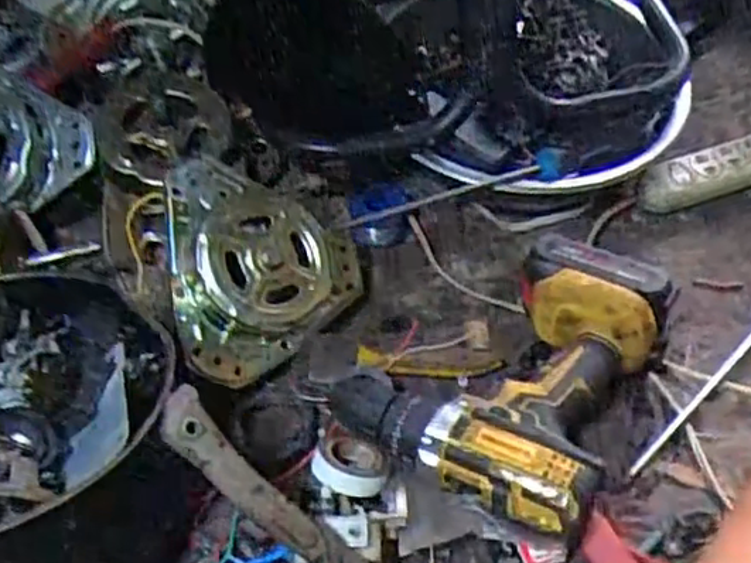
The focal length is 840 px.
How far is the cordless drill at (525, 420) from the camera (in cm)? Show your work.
Opposite edges: (576, 240), (467, 511)
True size ~ 21.1 cm
Apparent size = sqrt((576 - 467)**2 + (511 - 240)**2) = 292 px
Depth = focal length * true size / apparent size = 840 * 21.1 / 292 = 60.7 cm
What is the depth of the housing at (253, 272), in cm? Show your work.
Opposite edges: (230, 167), (230, 388)
True size ~ 16.6 cm
Apparent size = 388 - 167 = 221 px
Depth = focal length * true size / apparent size = 840 * 16.6 / 221 = 63.1 cm
